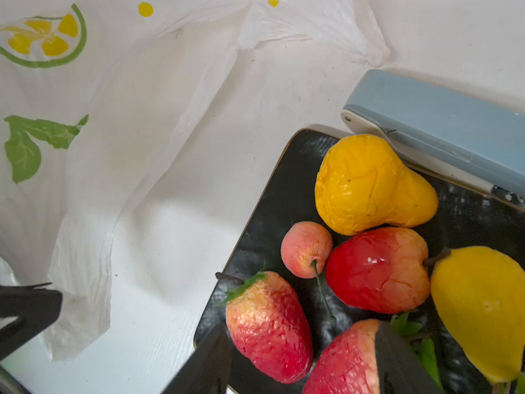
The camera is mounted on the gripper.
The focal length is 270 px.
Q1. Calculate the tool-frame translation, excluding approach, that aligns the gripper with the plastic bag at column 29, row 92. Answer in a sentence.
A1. In gripper coordinates, pointing the fingers straight at the plastic bag at column 29, row 92 calls for a shift of 7.3 in to the left and 2.1 in up.

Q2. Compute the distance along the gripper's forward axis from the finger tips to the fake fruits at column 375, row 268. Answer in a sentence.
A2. The approach-axis offset between the TCP and the fake fruits at column 375, row 268 is 2.6 in.

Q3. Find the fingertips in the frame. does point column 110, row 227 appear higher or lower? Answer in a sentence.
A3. Point column 110, row 227 is higher in the frame.

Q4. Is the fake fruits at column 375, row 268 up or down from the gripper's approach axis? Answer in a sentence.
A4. To aim directly at the fake fruits at column 375, row 268, the end effector must shift, in its own frame, down.

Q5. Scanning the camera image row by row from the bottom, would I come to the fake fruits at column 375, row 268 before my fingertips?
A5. Nope.

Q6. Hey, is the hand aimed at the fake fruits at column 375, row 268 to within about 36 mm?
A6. nope

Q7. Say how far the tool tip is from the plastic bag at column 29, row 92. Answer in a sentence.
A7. From the end effector fingertips to the plastic bag at column 29, row 92 it is 9.3 in.

